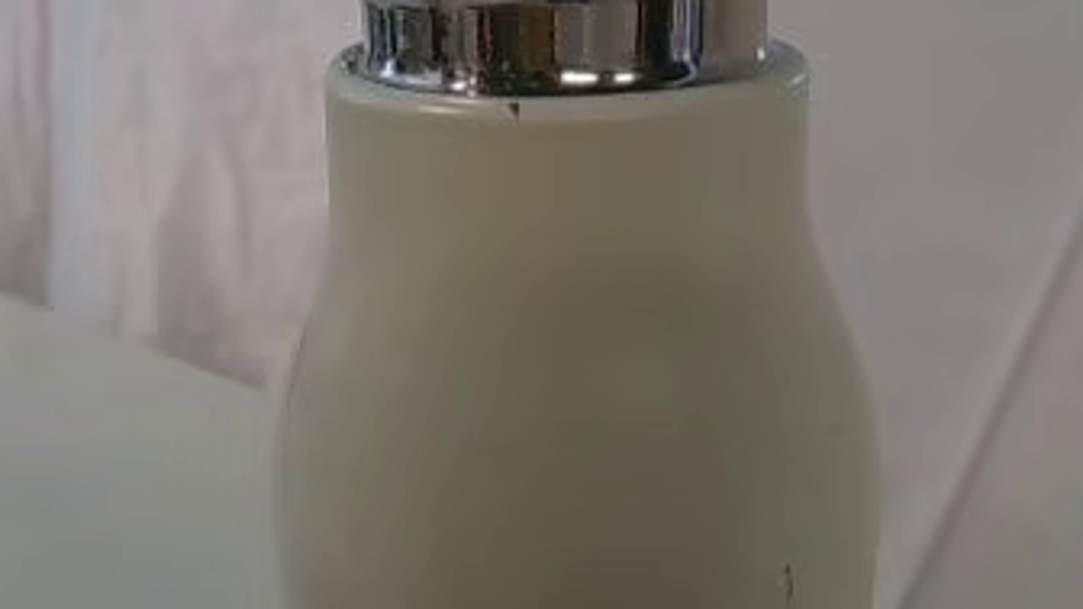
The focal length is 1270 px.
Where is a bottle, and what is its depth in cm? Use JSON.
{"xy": [578, 472], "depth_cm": 11.8}
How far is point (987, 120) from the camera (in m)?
0.477
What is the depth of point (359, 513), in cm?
12.8
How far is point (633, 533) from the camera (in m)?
0.120
